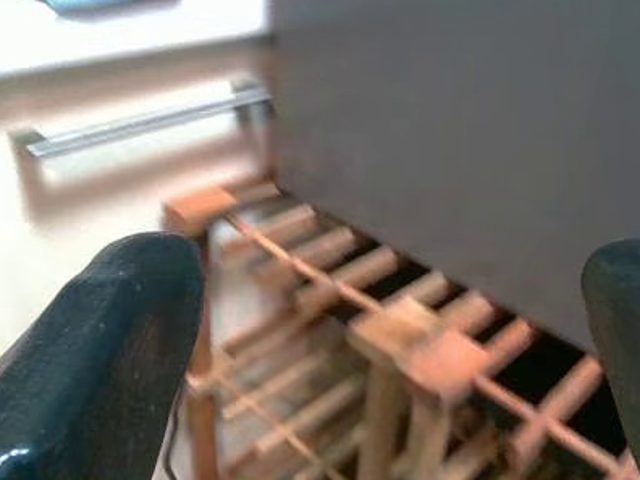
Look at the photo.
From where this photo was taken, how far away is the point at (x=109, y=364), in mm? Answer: Approx. 67 millimeters
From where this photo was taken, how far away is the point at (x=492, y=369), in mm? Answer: Approx. 400 millimeters
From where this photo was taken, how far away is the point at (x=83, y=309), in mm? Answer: Approx. 72 millimeters
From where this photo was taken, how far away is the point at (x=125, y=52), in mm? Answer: Approx. 450 millimeters
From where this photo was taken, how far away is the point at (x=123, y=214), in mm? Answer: Approx. 519 millimeters
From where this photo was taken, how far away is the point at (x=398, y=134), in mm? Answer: Approx. 453 millimeters
